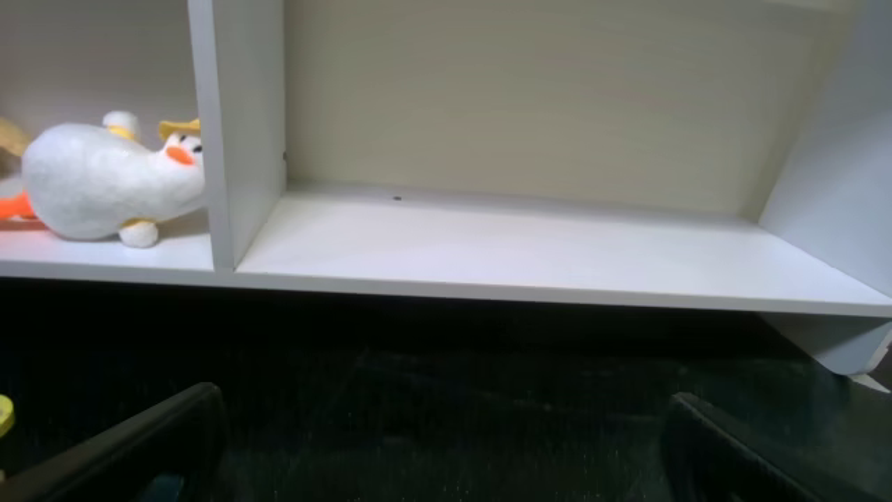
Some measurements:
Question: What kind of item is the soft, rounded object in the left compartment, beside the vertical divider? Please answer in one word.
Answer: Plush

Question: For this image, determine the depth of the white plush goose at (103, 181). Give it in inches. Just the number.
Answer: 11.1

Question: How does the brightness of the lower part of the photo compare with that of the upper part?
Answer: The lower part is much darker.

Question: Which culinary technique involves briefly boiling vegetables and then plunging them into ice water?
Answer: Blanching

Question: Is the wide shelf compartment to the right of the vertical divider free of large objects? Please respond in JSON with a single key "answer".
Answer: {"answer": "yes"}

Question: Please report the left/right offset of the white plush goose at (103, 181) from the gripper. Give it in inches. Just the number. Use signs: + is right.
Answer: -8.9

